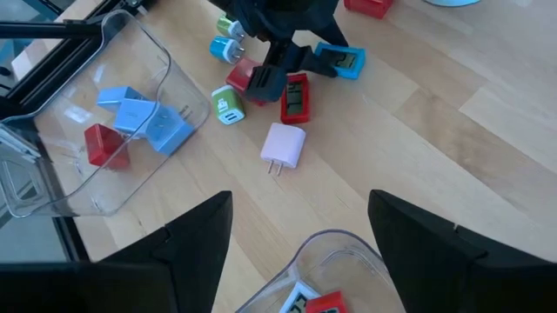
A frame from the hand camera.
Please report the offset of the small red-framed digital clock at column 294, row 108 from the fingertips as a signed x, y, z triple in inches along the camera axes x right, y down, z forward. 0.4, -3.0, 9.7
